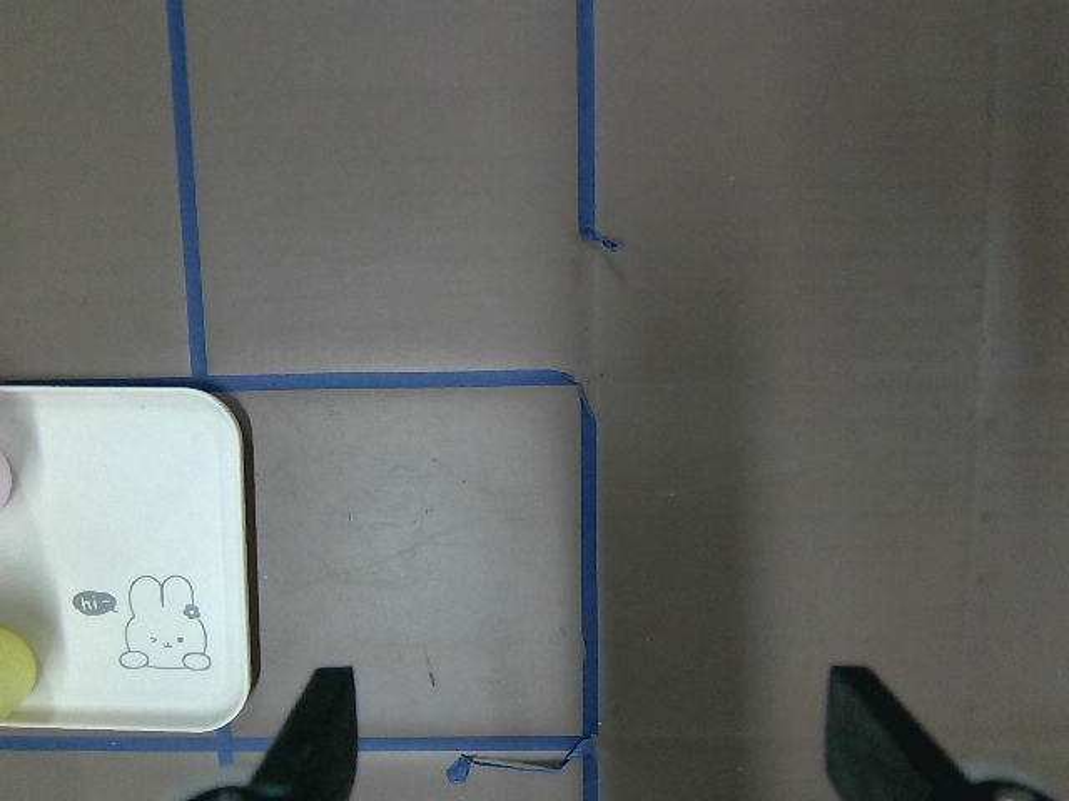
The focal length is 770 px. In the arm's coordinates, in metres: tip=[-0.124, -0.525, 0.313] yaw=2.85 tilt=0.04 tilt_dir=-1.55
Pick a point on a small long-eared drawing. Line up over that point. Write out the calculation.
Small long-eared drawing: pixel (164, 629)
Where the gripper would land: (570, 458)
Offset right in the picture ≈ -0.263 m
Offset up in the picture ≈ -0.105 m
Picture right, in the arm's axes = (cos(yaw), sin(yaw)) = (cos(2.85), sin(2.85)) = (-0.958, 0.287)
Picture up, in the arm's axes = (-sin(yaw), cos(yaw)) = (-0.287, -0.958)
Move = offset right · picture right + offset up · picture up = -0.263 · (-0.958, 0.287) + (-0.105) · (-0.287, -0.958) = (0.282, 0.025) m
Goal = tip + move = (-0.124, -0.525) + (0.282, 0.025) = (0.158, -0.500) m
Length of the move = √(0.282² + 0.025²) = 0.283 m
Lined up before moving (within 0.02 m)? 0.283 ≥ 0.02, so no
